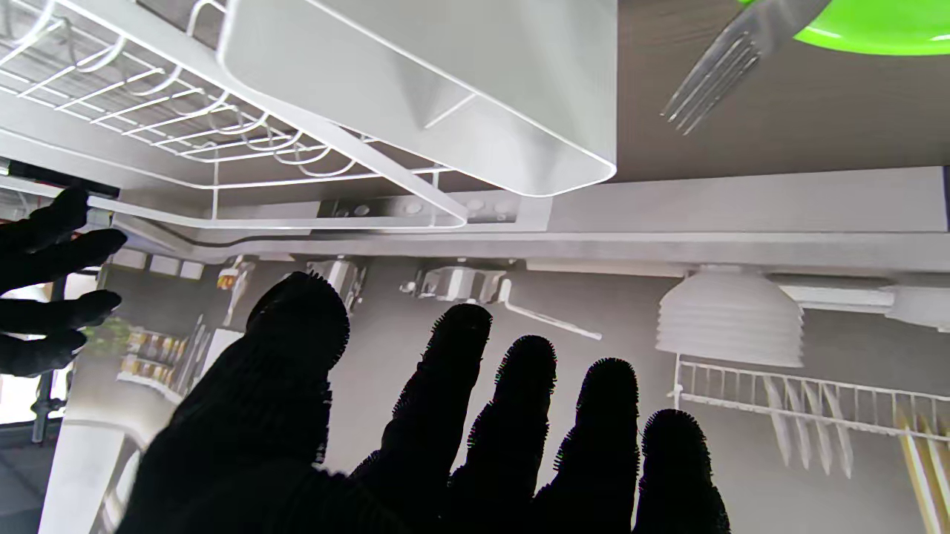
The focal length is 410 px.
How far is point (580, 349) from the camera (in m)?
0.405
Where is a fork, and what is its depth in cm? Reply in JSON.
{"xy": [724, 67], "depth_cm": 14.4}
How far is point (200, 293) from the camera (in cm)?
80.9
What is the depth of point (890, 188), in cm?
32.5
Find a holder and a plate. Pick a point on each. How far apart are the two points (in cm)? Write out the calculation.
Holder: at (444, 96), depth: about 17.6 cm
Plate: at (884, 30), depth: about 13.7 cm
Offset in the image plane: about 15.4 cm
Depth offset = 17.6 - 13.7 = 3.9 cm
Straight-line distance = sqrt(offset in the image plane^2 + depth offset^2) = sqrt(15.4^2 + 3.9^2) = 15.9 cm
